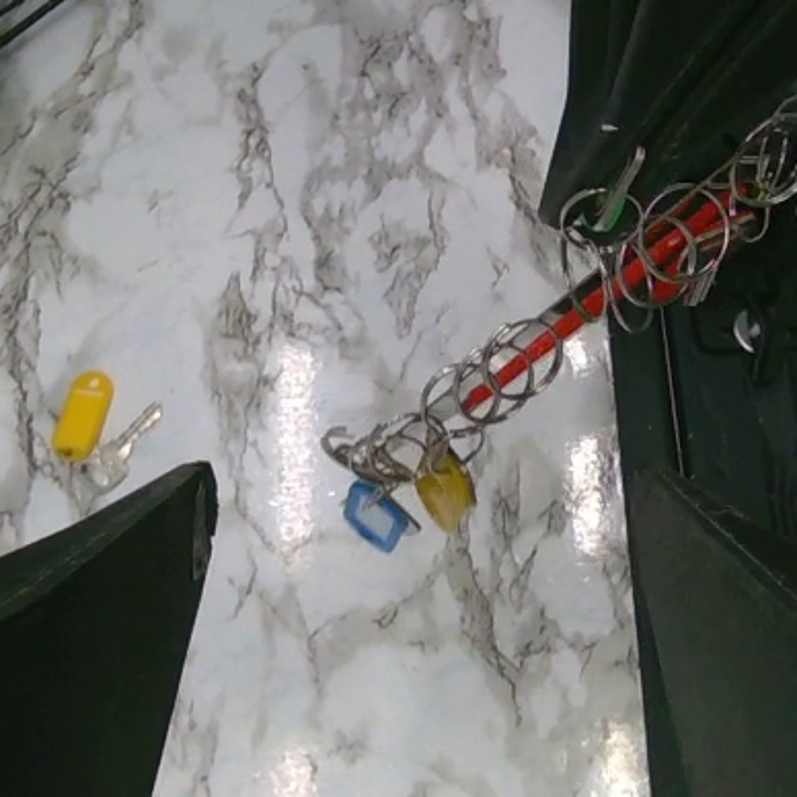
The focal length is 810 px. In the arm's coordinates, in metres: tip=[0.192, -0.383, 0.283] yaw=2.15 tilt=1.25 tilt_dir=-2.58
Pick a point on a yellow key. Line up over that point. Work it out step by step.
Yellow key: pixel (87, 403)
Spot straight below the gripper: (419, 617)
Offset right in the picture: about -0.173 m
Offset up in the picture: about 0.105 m
Picture right, in the arm's axes = (cos(yaw), sin(yaw)) = (cos(2.15), sin(2.15)) = (-0.547, 0.837)
Picture up, in the arm's axes = (-sin(yaw), cos(yaw)) = (-0.837, -0.547)
Move = offset right * picture right + offset up * picture up = -0.173 * (-0.547, 0.837) + 0.105 * (-0.837, -0.547) = (0.007, -0.202) m
New position = tip + move = (0.192, -0.383) + (0.007, -0.202) = (0.199, -0.585) m
Length of the move = sqrt(0.007^2 + (-0.202)^2) = 0.202 m
Lined up before the move (within 0.02 m)? 0.202 >= 0.02, so no
